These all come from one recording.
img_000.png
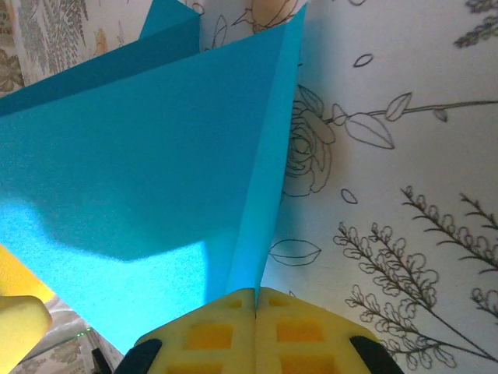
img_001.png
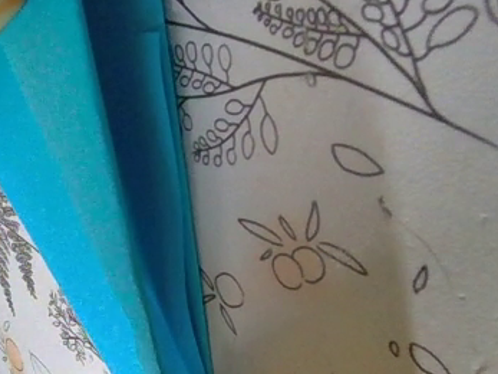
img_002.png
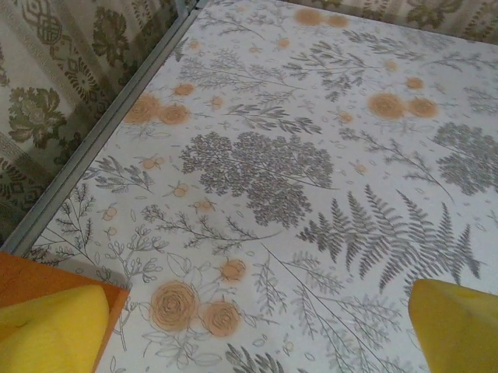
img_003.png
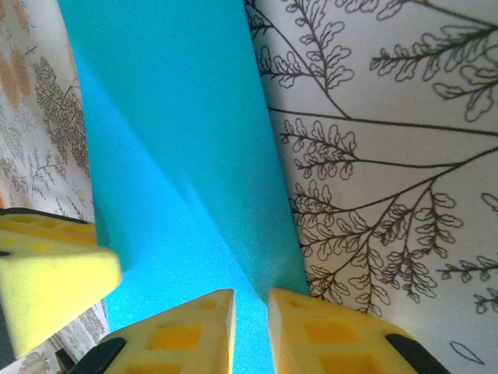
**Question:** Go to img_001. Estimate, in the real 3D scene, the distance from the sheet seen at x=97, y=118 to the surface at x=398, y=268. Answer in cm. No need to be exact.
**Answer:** 5

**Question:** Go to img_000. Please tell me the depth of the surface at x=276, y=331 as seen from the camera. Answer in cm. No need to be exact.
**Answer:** 7

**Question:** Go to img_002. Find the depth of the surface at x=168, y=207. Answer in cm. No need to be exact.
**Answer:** 29

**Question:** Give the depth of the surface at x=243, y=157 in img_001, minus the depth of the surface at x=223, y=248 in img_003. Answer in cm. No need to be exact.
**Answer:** -2

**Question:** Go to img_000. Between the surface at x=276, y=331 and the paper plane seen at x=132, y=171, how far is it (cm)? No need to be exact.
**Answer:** 6

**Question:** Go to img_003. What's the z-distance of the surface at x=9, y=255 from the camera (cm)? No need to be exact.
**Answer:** 10

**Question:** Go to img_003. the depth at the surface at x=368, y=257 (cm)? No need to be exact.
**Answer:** 7

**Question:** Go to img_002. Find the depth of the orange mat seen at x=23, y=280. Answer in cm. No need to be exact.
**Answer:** 25

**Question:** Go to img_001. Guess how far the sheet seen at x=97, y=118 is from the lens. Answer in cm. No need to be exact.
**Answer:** 8

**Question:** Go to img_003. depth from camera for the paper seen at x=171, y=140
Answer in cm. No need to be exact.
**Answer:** 10

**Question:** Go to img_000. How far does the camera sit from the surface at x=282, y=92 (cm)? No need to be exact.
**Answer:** 8

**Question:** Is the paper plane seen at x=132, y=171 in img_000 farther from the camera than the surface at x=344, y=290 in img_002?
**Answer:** no

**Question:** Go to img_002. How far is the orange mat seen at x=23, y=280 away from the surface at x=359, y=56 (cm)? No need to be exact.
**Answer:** 43

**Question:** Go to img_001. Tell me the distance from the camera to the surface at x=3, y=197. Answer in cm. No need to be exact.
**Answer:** 14

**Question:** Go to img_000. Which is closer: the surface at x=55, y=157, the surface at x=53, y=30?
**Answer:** surface at x=55, y=157

